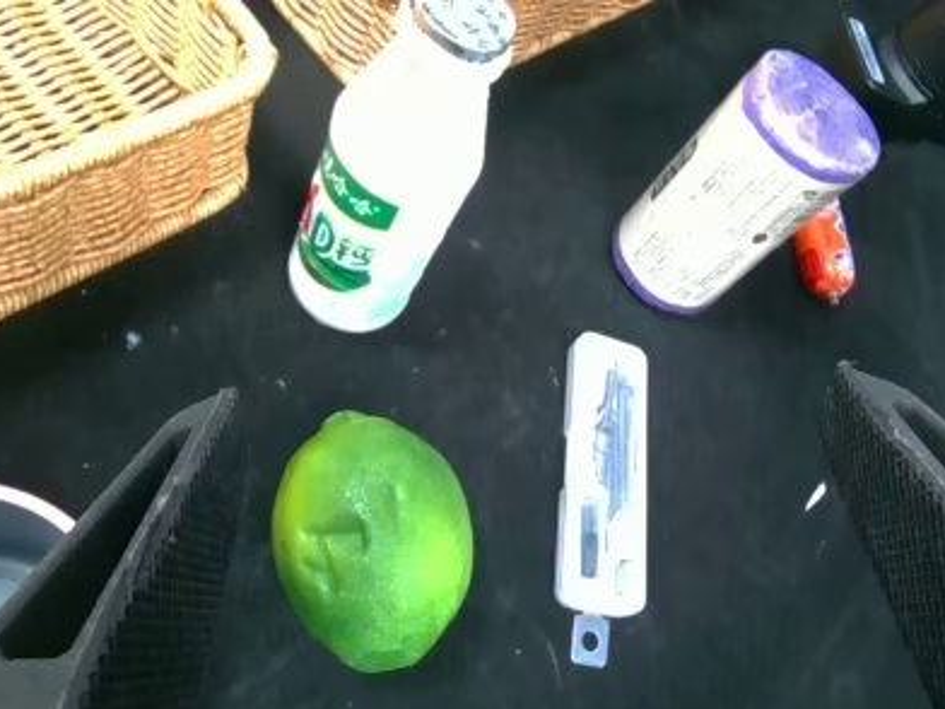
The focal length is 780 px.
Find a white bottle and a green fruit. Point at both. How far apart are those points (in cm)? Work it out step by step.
White bottle: pixel (398, 170), depth ~ 24.1 cm
Green fruit: pixel (372, 514), depth ~ 23.5 cm
Difference in the image plane ~ 10.6 cm
Depth difference = 24.1 - 23.5 = 0.6 cm
Straight-line distance = sqrt(difference in the image plane**2 + depth difference**2) = sqrt(10.6**2 + 0.6**2) = 10.6 cm
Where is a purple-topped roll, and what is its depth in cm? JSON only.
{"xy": [779, 153], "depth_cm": 30.8}
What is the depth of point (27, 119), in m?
0.302
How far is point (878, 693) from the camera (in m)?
0.355
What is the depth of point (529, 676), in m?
0.297
